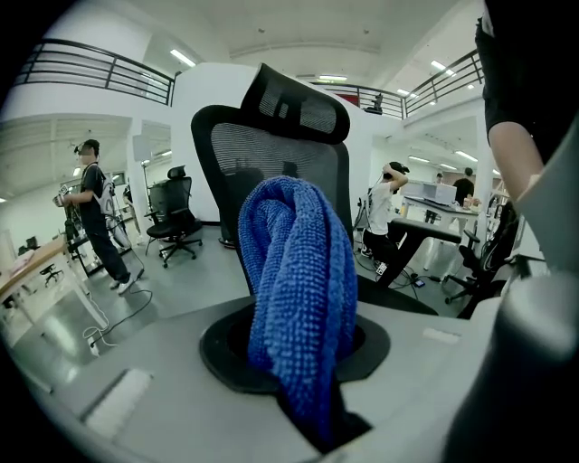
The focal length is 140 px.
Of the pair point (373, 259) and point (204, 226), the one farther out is point (204, 226).
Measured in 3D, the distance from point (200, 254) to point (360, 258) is 2.10 m.
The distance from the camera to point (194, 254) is 1.54 m.
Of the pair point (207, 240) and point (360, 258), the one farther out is point (207, 240).
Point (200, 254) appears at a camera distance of 1.64 m.
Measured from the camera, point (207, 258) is 1.57 m away.
